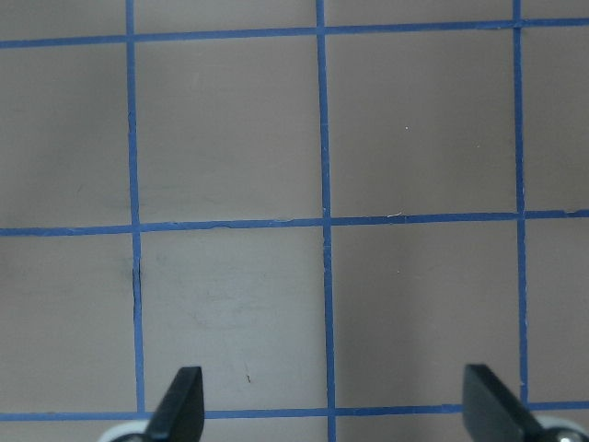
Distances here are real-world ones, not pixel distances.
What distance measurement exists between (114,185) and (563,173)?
0.56m

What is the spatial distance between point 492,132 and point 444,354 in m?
0.28

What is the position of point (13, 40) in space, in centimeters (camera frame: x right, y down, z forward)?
(-36.3, -23.0, 53.9)

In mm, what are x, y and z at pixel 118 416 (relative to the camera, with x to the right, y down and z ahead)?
(-228, 249, 538)

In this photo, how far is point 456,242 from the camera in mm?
529

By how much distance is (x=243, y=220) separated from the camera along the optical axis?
53.4 centimetres

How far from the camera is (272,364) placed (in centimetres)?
53.4

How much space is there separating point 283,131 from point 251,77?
7.8 centimetres

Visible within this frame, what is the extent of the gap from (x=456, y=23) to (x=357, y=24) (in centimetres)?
12.3

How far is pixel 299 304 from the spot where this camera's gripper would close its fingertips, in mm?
376

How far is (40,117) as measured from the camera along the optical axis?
1.766 feet

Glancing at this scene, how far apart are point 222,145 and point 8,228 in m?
0.29

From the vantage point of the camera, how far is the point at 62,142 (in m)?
0.54

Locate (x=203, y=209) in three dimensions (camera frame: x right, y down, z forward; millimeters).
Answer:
(-119, -13, 535)

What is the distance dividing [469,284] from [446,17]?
1.096 feet

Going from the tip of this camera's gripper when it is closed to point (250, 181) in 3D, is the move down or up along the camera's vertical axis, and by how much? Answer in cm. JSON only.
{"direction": "up", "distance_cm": 10.7}

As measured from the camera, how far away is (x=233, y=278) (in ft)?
1.75

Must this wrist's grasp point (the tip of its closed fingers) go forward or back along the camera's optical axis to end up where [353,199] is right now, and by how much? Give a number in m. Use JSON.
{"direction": "forward", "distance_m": 0.371}

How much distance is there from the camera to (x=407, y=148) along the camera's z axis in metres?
0.53

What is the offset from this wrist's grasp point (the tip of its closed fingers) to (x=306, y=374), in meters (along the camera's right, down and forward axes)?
(-0.002, 0.134, 0.372)

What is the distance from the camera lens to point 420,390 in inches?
20.86

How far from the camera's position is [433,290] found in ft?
1.74
